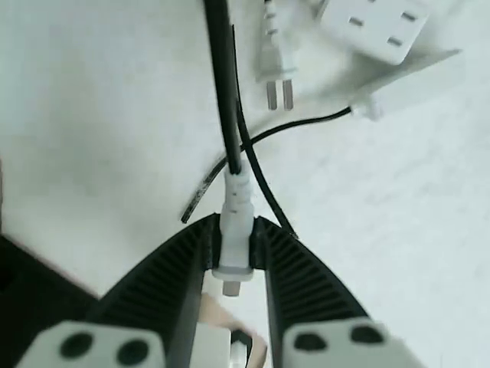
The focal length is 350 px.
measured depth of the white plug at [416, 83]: 7 inches.
